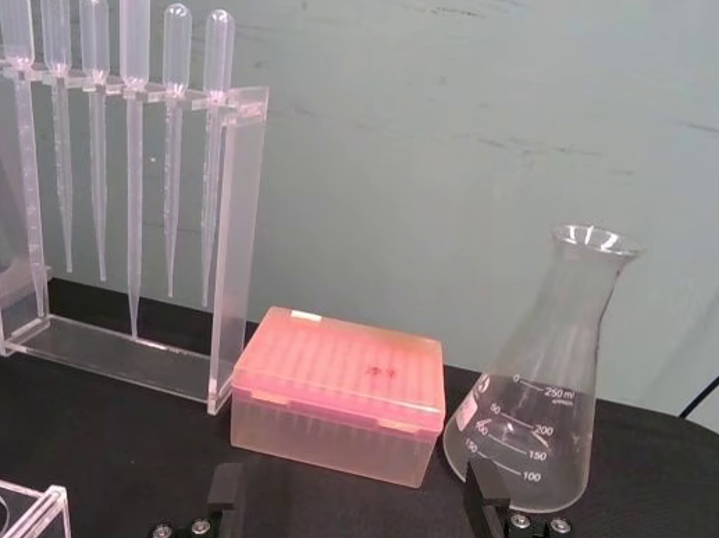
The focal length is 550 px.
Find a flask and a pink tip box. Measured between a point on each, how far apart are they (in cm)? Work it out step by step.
Flask: at (541, 406), depth ~ 29.3 cm
Pink tip box: at (340, 409), depth ~ 29.9 cm
Offset across the image ~ 10.8 cm
Depth offset = 29.9 - 29.3 = 0.6 cm
Straight-line distance = sqrt(offset across the image**2 + depth offset**2) = sqrt(10.8**2 + 0.6**2) = 10.8 cm
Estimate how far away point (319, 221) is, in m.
0.738
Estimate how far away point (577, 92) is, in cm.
61.5
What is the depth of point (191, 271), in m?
0.775
